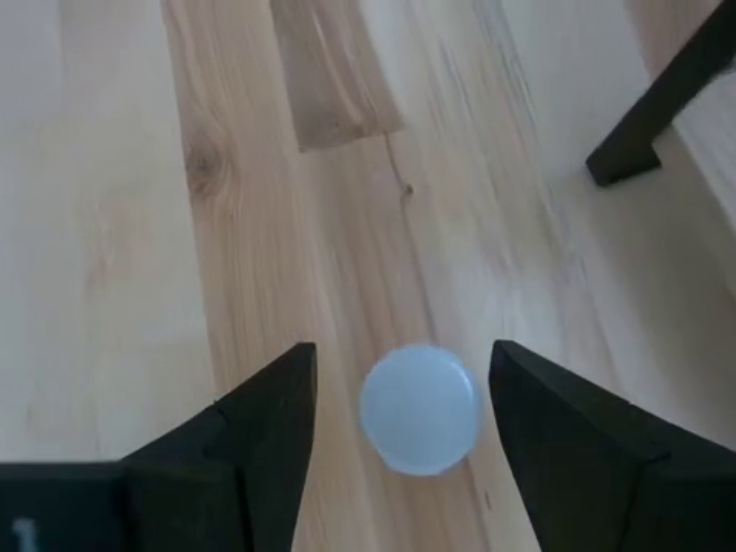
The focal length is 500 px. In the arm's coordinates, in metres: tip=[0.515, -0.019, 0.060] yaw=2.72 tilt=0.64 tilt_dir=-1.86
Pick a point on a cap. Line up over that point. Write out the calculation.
Cap: at (422, 410)
Where the gripper would land: (405, 363)
Error right in the image ≈ 0.004 m
Error up in the image ≈ -0.010 m
Image right, in the arm's axes = (cos(yaw), sin(yaw)) = (cos(2.72), sin(2.72)) = (-0.912, 0.409)
Image up, in the arm's axes = (-sin(yaw), cos(yaw)) = (-0.409, -0.912)
Move = error right × image right + error up × image up = 0.004 × (-0.912, 0.409) + (-0.010) × (-0.409, -0.912) = (0.000, 0.011) m
Target = tip + move = (0.515, -0.019) + (0.000, 0.011) = (0.515, -0.008) m
Distance to move = √(0.000² + 0.011²) = 0.011 m
Lined up to begin with (within 0.02 m)? 0.011 < 0.02, so yes
